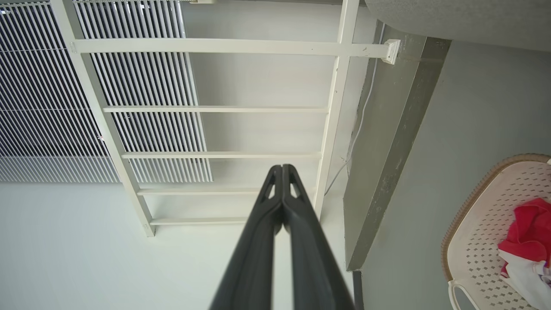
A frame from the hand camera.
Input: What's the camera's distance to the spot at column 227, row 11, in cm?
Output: 80.6 cm.
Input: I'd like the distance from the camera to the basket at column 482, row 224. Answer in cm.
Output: 35.8 cm.
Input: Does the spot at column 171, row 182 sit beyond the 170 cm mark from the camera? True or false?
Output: False.
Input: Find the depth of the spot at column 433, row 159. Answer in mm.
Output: 599 mm.
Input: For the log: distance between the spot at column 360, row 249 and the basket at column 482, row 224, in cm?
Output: 69.4 cm.
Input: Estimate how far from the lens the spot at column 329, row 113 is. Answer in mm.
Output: 760 mm.
